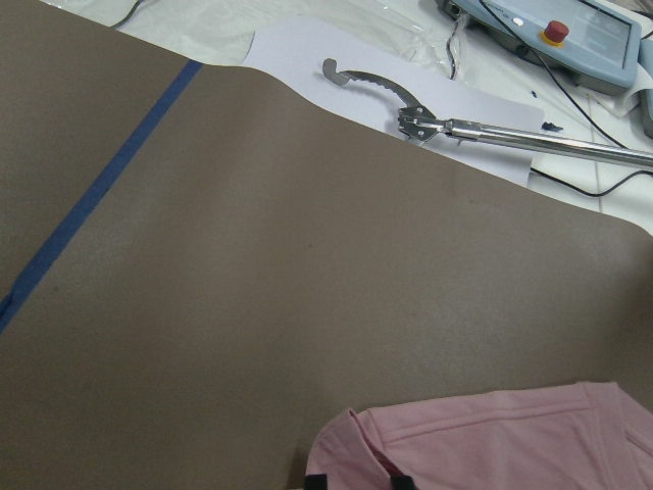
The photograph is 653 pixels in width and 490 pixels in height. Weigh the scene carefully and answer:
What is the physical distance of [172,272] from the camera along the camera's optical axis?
249mm

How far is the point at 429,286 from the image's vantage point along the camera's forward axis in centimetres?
28.3

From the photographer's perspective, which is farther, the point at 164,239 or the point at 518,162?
the point at 518,162

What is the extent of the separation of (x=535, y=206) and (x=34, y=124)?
0.332 meters

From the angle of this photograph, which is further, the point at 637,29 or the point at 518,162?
the point at 637,29

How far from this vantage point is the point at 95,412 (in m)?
0.205

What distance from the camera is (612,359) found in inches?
11.23

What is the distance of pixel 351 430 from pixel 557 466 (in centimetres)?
11.6

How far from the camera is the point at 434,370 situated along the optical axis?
254mm

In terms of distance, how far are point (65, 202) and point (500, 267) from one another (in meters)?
0.259

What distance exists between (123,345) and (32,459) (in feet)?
0.185

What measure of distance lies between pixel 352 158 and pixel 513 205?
0.120 metres

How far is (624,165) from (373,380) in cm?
45.9

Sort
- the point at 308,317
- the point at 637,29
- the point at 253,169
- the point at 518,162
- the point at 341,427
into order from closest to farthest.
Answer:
the point at 341,427
the point at 308,317
the point at 253,169
the point at 518,162
the point at 637,29

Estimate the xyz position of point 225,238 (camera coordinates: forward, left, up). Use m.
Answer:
(0.267, 0.057, 0.005)

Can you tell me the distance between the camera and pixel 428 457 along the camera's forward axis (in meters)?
0.228

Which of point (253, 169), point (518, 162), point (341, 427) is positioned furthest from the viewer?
point (518, 162)

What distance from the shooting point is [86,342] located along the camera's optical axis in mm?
219

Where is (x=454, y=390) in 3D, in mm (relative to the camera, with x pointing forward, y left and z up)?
(251, -67, -75)

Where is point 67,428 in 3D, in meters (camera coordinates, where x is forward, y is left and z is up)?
(0.199, 0.109, -0.076)

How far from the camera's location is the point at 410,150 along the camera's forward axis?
0.343 metres

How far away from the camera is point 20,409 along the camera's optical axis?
7.81 inches

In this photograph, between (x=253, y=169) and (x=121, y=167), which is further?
(x=253, y=169)
